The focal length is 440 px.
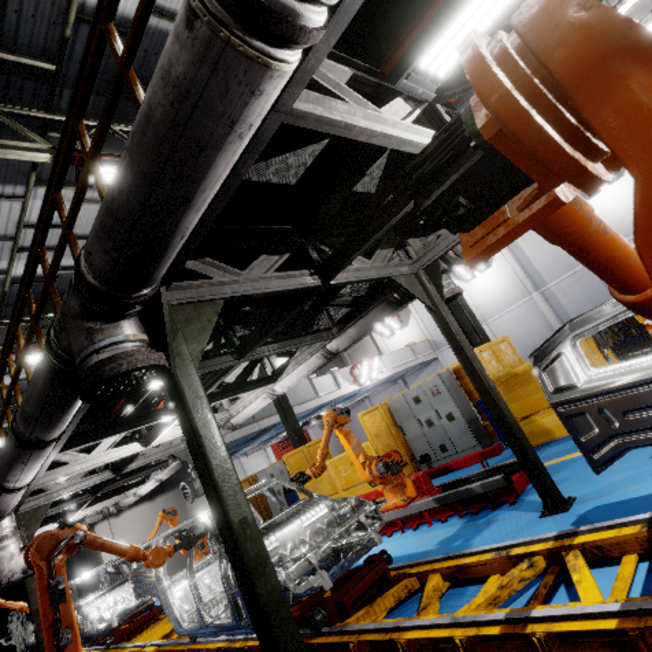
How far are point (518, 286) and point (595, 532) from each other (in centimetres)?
2480

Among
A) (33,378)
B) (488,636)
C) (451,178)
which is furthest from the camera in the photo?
(33,378)

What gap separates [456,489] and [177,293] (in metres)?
5.57

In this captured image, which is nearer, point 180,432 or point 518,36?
point 518,36

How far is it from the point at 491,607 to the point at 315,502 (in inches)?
119

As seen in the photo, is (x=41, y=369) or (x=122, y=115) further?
(x=122, y=115)

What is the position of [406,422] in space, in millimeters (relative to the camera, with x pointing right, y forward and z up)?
(2297, 12814, -2698)

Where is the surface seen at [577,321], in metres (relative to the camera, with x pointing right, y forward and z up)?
(1.44, 2.52, 0.04)

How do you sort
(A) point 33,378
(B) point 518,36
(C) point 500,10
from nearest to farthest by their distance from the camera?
(B) point 518,36, (C) point 500,10, (A) point 33,378

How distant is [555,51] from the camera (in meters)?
0.68

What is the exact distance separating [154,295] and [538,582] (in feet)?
13.6

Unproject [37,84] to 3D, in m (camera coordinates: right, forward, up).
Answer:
(-4.87, 7.07, 4.10)

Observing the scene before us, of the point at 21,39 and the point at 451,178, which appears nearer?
the point at 451,178

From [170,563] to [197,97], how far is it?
20874 millimetres

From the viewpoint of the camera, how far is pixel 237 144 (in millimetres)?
1988

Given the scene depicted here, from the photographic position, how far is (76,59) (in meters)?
6.97

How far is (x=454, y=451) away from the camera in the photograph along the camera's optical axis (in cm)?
1189

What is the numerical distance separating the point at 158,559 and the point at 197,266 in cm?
391

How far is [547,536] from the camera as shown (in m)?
4.23

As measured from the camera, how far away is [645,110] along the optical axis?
638 millimetres

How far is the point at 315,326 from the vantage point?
3026 centimetres

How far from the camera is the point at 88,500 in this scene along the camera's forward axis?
38.8 feet

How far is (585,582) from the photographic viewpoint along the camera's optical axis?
11.2 ft
